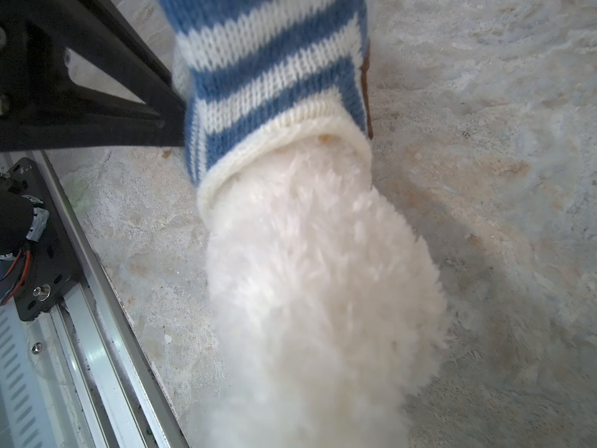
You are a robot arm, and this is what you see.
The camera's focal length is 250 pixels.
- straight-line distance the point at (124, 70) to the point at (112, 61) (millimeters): 4
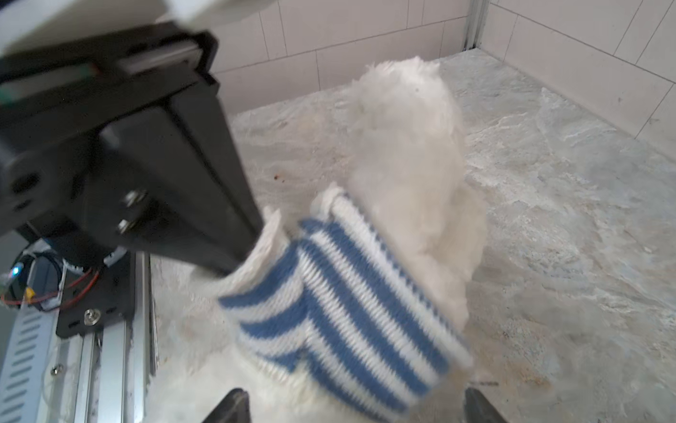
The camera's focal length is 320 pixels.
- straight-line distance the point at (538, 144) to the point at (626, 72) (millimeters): 185
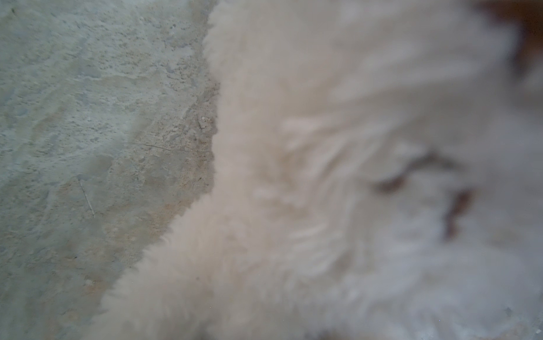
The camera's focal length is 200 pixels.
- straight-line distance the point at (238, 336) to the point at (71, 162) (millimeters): 143
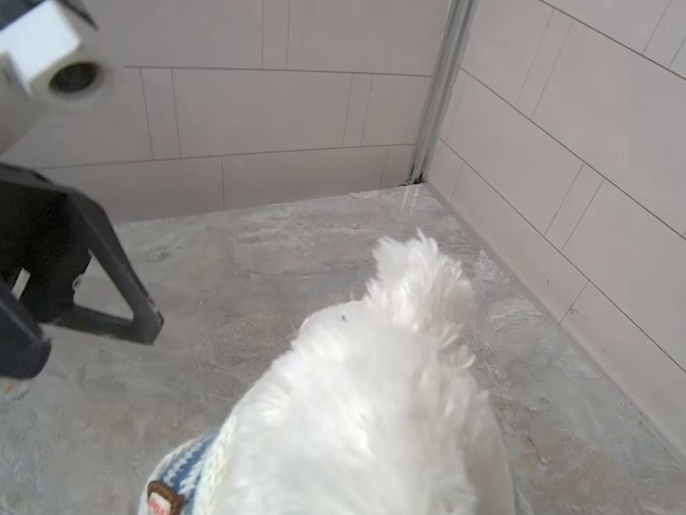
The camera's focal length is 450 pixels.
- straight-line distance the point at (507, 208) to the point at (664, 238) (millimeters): 257
